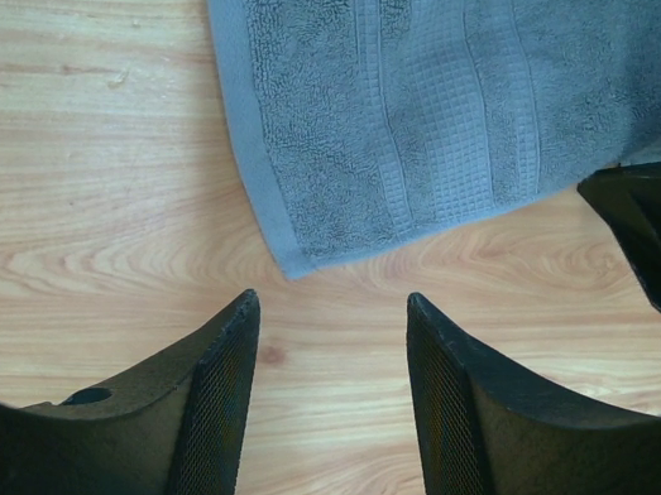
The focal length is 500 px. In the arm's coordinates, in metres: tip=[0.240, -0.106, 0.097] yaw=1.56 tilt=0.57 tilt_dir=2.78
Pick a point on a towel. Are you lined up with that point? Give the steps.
Towel: at (424, 81)
Where the gripper would land: (293, 220)
Gap right in the picture ~ 0.060 m
Gap up in the picture ~ 0.063 m
Picture right, in the arm's axes = (cos(yaw), sin(yaw)) = (cos(1.56), sin(1.56)) = (0.011, 1.000)
Picture up, in the arm's axes = (-sin(yaw), cos(yaw)) = (-1.000, 0.011)
Move = gap right * picture right + gap up * picture up = 0.060 * (0.011, 1.000) + 0.063 * (-1.000, 0.011) = (-0.062, 0.061) m
Target = tip + move = (0.240, -0.106) + (-0.062, 0.061) = (0.178, -0.045) m
Length of the move = sqrt((-0.062)**2 + 0.061**2) = 0.087 m
Lined up (within 0.02 m)? 0.087 >= 0.02, so no
